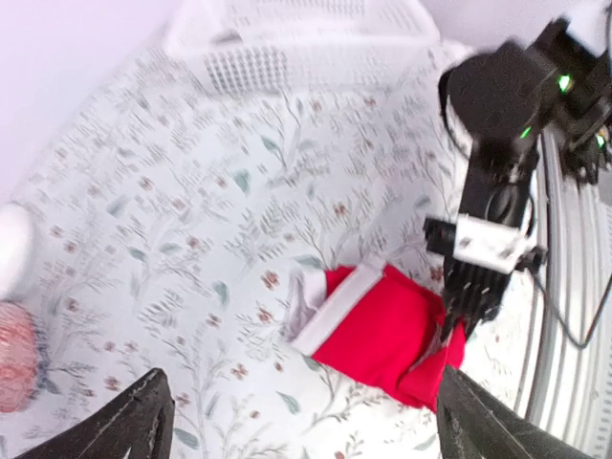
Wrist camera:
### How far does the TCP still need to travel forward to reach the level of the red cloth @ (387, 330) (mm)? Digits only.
140

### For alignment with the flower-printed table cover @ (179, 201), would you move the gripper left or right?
left

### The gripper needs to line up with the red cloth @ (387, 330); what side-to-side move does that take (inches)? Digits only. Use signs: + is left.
-2.8

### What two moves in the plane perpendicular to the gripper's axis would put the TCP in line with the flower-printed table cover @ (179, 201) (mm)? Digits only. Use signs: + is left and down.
[144, 41]

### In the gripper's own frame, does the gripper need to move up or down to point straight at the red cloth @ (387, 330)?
down

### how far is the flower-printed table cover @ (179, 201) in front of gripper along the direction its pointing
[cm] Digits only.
27.0

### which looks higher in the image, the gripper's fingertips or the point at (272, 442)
the gripper's fingertips

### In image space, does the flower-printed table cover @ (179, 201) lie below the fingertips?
no

